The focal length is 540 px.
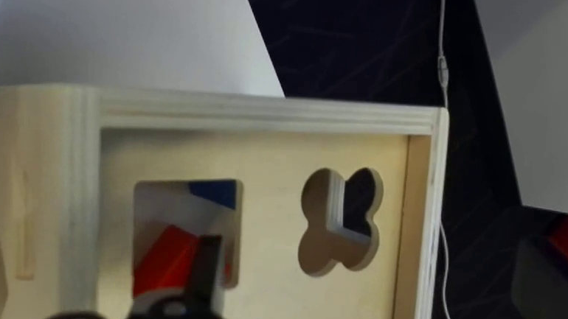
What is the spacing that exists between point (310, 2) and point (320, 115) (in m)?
1.159

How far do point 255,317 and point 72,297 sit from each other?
0.068m

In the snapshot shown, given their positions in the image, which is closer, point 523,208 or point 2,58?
point 2,58

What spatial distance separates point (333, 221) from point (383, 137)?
6.1cm

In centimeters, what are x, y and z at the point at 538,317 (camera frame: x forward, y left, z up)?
(14.4, -6.8, -4.2)

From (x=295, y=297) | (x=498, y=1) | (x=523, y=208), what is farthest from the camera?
(x=523, y=208)

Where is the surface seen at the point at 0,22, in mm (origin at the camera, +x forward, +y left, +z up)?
(244, 128, 62)

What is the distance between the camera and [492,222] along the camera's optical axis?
1.791 m

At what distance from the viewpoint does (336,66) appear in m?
1.342

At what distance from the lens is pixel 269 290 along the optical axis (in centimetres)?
18.2

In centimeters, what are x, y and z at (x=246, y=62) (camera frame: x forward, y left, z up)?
(32.0, 2.2, 5.7)

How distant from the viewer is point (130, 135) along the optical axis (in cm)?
14.5

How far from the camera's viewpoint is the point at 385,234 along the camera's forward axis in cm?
21.1

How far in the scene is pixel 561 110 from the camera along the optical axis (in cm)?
144.8

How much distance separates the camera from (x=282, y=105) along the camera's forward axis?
0.161 meters

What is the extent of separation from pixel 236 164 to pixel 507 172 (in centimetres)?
169.7

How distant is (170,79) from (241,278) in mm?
152

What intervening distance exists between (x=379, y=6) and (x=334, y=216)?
123.4 centimetres

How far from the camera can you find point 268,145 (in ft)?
0.568

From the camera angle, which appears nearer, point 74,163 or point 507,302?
point 74,163

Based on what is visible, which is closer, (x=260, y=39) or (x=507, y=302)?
(x=260, y=39)

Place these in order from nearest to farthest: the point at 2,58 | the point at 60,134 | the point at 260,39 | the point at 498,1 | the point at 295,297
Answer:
1. the point at 60,134
2. the point at 295,297
3. the point at 2,58
4. the point at 260,39
5. the point at 498,1

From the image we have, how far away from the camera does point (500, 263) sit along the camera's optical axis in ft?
6.068
